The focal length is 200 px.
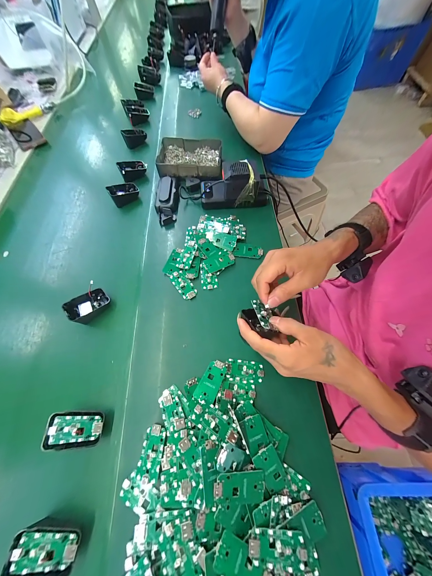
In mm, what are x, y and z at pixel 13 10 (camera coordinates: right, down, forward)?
(-828, -1136, 808)

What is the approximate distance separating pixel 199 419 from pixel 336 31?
2.361ft

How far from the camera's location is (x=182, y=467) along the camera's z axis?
252 millimetres

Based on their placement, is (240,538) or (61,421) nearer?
(240,538)

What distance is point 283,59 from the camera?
0.423m

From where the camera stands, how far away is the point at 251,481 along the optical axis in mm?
241

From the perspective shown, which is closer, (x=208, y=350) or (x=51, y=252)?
(x=208, y=350)

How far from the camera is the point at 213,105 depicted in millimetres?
650

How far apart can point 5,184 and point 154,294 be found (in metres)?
0.590

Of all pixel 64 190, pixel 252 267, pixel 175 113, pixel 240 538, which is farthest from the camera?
pixel 175 113

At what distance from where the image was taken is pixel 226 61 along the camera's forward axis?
2.685 feet

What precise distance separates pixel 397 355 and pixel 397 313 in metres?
0.076

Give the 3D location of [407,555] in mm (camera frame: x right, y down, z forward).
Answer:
(418, 582, 430)

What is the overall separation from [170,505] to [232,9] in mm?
1104

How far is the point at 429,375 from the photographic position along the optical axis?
238mm

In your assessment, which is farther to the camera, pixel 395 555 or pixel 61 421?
pixel 395 555

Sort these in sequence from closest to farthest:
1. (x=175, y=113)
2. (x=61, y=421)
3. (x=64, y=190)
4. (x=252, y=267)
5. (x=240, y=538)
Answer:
1. (x=240, y=538)
2. (x=61, y=421)
3. (x=252, y=267)
4. (x=64, y=190)
5. (x=175, y=113)

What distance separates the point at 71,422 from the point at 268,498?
0.280 meters

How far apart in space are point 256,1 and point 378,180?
1.330 metres

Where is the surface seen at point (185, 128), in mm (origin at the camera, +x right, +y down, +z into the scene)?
(-103, -547, 676)

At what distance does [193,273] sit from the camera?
39.4cm

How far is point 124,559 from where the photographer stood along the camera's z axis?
9.12 inches

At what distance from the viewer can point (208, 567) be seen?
215 millimetres
